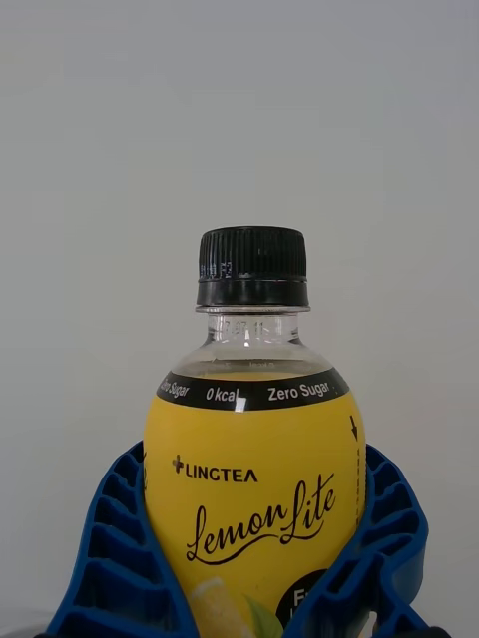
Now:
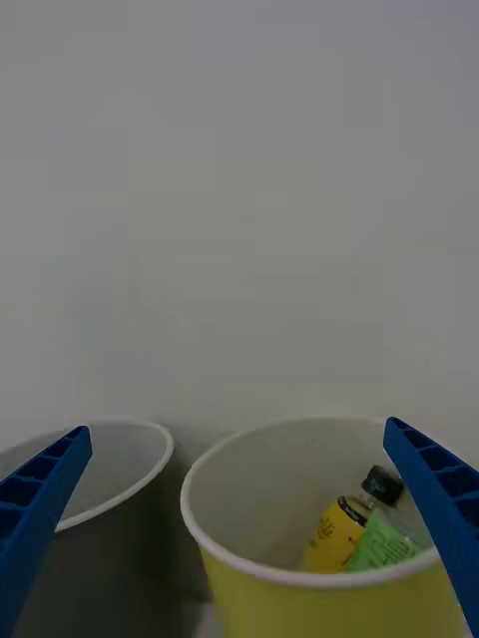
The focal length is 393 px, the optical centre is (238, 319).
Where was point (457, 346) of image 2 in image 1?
out of view
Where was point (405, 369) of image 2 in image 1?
out of view
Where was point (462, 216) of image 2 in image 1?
out of view
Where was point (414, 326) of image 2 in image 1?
out of view
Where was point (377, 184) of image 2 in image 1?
out of view
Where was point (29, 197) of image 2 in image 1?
out of view
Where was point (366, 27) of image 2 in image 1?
out of view
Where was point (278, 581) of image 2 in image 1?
out of view
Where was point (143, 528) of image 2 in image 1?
out of view
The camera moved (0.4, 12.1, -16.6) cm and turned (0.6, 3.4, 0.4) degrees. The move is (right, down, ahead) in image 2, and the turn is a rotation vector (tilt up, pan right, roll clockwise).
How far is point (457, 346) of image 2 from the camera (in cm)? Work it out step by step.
Match in image 1: out of view, so can't triangulate
Estimated depth ~ 34.3 cm
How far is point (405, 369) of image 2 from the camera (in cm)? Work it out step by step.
Match in image 1: out of view, so can't triangulate
Estimated depth ~ 35.7 cm
